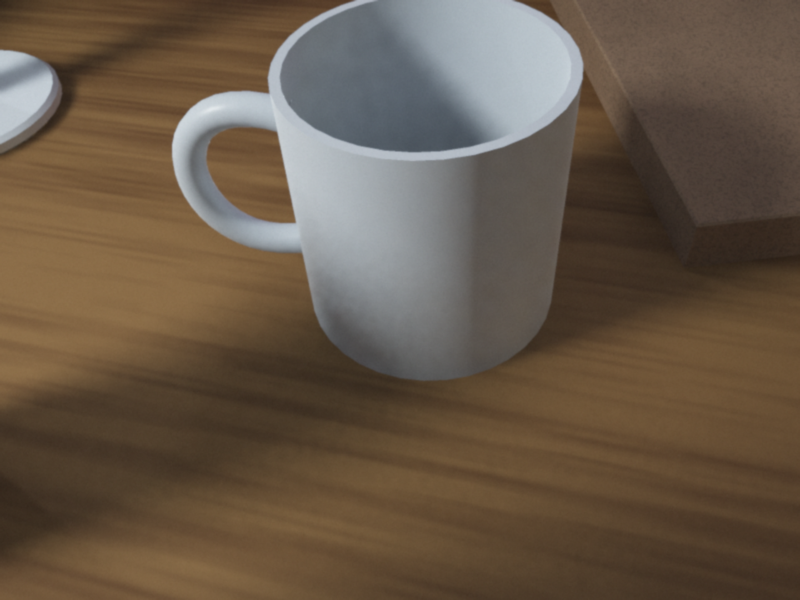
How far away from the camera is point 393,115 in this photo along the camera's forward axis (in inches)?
10.10

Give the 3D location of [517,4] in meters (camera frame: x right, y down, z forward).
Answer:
(0.034, -0.085, 0.220)

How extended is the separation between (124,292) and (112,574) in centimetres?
10.3

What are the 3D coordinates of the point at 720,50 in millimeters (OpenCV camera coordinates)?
(132, -103, 316)

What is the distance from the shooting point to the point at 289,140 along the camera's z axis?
193 millimetres

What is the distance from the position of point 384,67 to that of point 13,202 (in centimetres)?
16.6

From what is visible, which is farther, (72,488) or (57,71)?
(57,71)

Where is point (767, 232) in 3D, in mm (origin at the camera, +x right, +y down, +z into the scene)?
(122, -22, 253)

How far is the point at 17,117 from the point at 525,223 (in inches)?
9.69

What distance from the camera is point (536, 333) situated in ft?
0.81

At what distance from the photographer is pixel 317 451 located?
8.76 inches

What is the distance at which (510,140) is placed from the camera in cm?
17.7

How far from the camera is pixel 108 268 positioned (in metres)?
0.28

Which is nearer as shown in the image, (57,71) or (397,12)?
(397,12)

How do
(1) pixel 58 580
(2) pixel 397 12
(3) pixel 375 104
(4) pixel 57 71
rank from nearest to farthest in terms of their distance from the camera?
(1) pixel 58 580
(2) pixel 397 12
(3) pixel 375 104
(4) pixel 57 71

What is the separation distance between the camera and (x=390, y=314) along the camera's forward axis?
0.22 meters

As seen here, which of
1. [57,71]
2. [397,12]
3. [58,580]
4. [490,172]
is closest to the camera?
[490,172]

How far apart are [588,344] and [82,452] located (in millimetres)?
158

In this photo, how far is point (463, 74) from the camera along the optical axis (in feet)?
0.80

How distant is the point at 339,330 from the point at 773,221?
0.15 metres

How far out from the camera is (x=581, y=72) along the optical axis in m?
0.20

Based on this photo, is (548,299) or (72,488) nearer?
(72,488)

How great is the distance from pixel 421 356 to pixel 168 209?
130 millimetres
